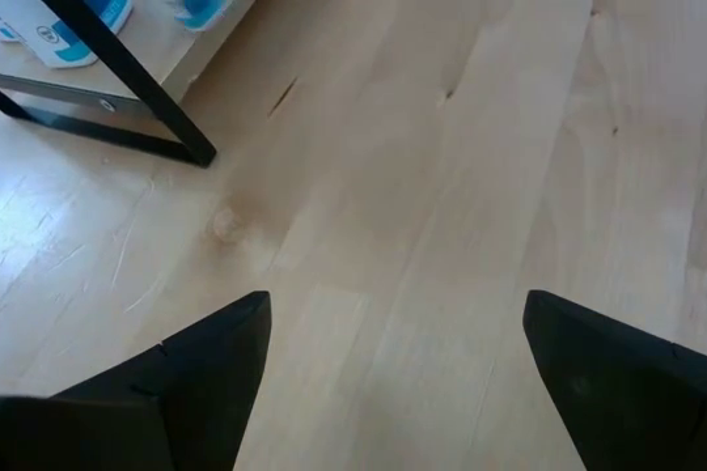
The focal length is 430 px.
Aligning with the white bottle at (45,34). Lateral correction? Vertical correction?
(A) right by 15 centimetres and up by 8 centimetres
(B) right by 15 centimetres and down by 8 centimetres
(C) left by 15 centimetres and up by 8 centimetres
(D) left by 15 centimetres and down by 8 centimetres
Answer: (C)
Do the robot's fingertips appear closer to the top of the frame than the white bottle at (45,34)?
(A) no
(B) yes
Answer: (A)
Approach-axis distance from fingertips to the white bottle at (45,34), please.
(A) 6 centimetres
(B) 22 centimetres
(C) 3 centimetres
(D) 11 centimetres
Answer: (D)
